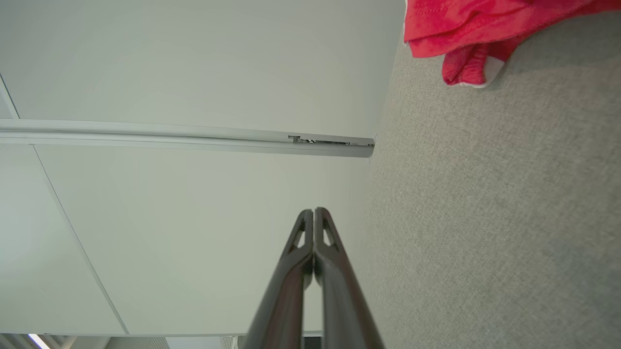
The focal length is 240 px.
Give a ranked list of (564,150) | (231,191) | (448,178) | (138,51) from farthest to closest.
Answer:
(231,191), (138,51), (448,178), (564,150)

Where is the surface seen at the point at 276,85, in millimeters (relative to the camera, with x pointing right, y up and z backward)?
(-83, 266, -578)

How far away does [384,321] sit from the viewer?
0.294 meters

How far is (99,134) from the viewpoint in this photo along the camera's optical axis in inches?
23.66

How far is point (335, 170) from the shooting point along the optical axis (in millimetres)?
701

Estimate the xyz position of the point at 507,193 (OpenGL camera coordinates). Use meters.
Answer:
(0.121, 0.001, -0.143)

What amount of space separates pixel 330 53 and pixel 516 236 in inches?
21.98

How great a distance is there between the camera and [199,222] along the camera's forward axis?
733 millimetres

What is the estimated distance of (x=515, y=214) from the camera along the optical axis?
0.451 feet

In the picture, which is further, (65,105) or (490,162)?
(65,105)

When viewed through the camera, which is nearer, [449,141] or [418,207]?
[449,141]

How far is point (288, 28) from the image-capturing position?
1.729ft

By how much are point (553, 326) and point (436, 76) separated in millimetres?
220

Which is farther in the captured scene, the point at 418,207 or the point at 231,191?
the point at 231,191

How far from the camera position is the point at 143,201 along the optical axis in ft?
2.267

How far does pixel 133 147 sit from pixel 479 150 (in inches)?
29.44

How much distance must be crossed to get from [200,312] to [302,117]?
32.14 inches

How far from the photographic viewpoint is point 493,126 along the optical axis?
0.520 feet

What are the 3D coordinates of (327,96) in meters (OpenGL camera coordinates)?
(0.042, 0.248, -0.604)

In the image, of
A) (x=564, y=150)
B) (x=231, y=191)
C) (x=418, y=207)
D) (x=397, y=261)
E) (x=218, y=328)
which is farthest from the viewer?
(x=218, y=328)

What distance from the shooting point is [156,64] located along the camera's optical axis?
534mm

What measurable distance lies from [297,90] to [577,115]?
1.813 feet

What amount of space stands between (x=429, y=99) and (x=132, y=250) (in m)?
0.921
